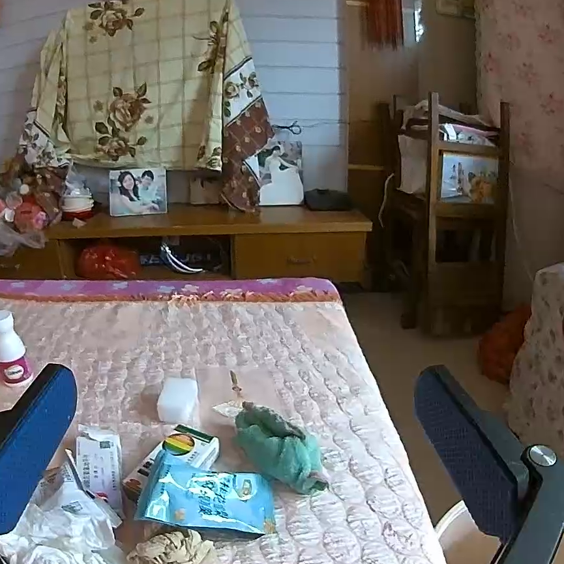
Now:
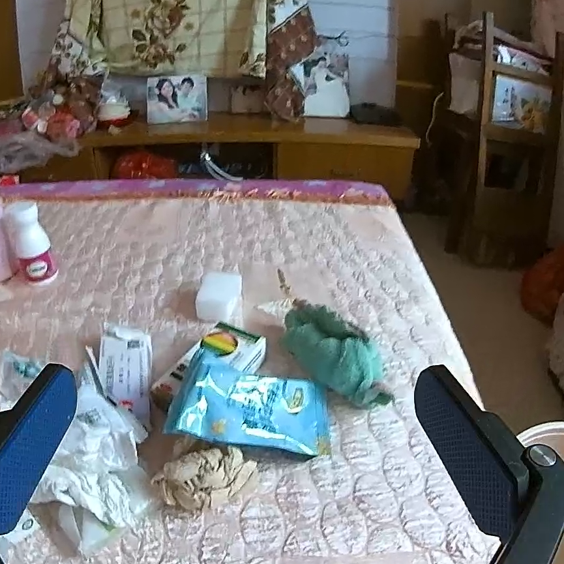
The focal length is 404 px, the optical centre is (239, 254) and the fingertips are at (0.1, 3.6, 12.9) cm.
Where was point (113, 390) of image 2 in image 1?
[90, 484]
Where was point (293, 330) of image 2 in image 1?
[241, 430]
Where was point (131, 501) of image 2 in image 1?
out of view
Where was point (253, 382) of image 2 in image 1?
[207, 477]
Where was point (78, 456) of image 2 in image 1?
[66, 539]
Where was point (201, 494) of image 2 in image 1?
out of view
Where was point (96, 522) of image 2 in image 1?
out of view
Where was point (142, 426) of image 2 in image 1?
[116, 514]
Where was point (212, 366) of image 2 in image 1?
[172, 465]
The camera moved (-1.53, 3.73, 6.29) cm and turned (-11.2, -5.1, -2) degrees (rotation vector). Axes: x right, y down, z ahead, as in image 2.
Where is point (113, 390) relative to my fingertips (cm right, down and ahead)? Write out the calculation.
Match in image 1: (90, 484)
Lens distortion: too large to triangulate
Depth ≈ 31.8 cm
Right of the camera ≈ -10.7 cm
Down from the camera ≈ 11.6 cm
From the fingertips = (right, down, depth) − fingertips = (-10.7, 11.6, 31.8) − (0.1, 3.6, 12.9) = (-10.8, 8.0, 18.9) cm
Between the fingers? no
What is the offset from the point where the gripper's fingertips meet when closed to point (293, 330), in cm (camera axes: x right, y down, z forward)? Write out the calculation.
Match in image 1: (241, 430)
Lens distortion: noticeable, but triangulation still works here
Without the rotation = (241, 430) rotated by (11.2, 5.1, 2) degrees = (271, 343)
Disparity in x = 271 − 293 = -22 px
Pixels from centre = 271 − 239 = 32 px
Depth = (focal length × move right − pixels from centre × move ahead) ÷ disparity = (404 × (-1.53) − 32 × 6.29) ÷ (-22) = (-618.12 − 201.28) ÷ (-22) = -819.4 ÷ (-22) = 37.2 cm
Right of the camera = (x − centre x) × depth ÷ focal length = (293 − 239) × 37.2 ÷ 404 = 5.0 cm
Down from the camera = (y − centre y) × depth ÷ focal length = (330 − 254) × 37.2 ÷ 404 = 7.0 cm
From the fingertips = (right, down, depth) − fingertips = (5.0, 7.0, 37.2) − (0.1, 3.6, 12.9) = (4.9, 3.4, 24.3) cm
Between the fingers? no
